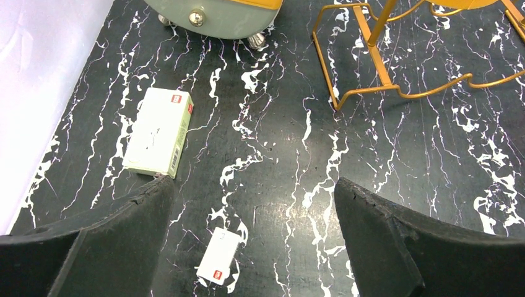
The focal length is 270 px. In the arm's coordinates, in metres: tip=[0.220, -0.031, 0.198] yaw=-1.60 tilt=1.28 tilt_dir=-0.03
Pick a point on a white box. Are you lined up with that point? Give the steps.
White box: at (159, 128)
Spot straight below the gripper: (254, 227)
Error right in the picture: about -0.117 m
Error up in the picture: about 0.113 m
Picture right, in the arm's axes = (cos(yaw), sin(yaw)) = (cos(-1.60), sin(-1.60)) = (-0.029, -1.000)
Picture up, in the arm's axes = (-sin(yaw), cos(yaw)) = (1.000, -0.029)
Move = error right * picture right + error up * picture up = -0.117 * (-0.029, -1.000) + 0.113 * (1.000, -0.029) = (0.116, 0.114) m
Goal = tip + move = (0.220, -0.031) + (0.116, 0.114) = (0.336, 0.083) m
Length of the move = sqrt(0.116^2 + 0.114^2) = 0.163 m
Lined up (within 0.02 m)? 0.163 >= 0.02, so no
